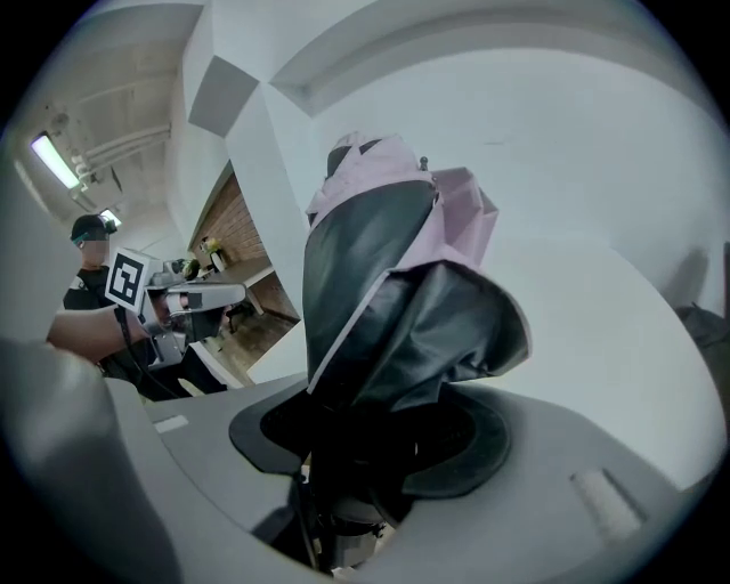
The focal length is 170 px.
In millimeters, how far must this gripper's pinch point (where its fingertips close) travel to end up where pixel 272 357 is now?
235

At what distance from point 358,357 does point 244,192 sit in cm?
93.7

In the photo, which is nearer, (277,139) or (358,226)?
(358,226)

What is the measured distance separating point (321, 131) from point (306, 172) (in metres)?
0.182

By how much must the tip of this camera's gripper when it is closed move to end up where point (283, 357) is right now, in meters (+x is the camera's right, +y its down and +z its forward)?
(-0.133, 0.063, 0.155)

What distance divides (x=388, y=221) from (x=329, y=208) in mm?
29

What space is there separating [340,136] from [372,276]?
68.5cm

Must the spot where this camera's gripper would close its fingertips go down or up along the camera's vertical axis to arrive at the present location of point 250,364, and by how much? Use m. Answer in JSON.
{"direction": "down", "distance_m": 0.624}

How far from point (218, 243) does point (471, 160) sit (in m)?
2.090

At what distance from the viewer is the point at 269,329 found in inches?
65.77

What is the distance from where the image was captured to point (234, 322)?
2.045 m

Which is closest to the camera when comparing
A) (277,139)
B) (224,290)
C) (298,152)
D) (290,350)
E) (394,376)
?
(394,376)

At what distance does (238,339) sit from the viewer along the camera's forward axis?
1.667m

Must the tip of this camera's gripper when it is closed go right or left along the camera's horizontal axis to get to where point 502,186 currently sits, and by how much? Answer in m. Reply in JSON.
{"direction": "right", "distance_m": 0.373}

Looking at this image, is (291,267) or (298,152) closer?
(298,152)

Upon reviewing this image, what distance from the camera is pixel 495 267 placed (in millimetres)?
331

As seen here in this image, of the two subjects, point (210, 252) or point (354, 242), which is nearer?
point (354, 242)

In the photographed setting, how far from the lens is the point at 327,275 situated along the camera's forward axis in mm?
69

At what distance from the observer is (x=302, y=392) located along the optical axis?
2.63 inches

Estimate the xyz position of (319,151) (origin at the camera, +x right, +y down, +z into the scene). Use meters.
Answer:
(-0.182, -0.535, 0.551)

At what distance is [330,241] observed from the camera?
0.231 feet

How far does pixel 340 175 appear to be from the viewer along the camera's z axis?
0.078 m

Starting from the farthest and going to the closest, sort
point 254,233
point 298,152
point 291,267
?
point 254,233, point 291,267, point 298,152

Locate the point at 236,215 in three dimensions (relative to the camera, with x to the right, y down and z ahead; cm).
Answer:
(-106.9, -60.7, 115.2)

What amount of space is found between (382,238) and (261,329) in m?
2.073

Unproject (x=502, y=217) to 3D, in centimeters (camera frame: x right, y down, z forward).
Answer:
(38.6, -20.4, 39.5)

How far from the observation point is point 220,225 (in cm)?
143.1
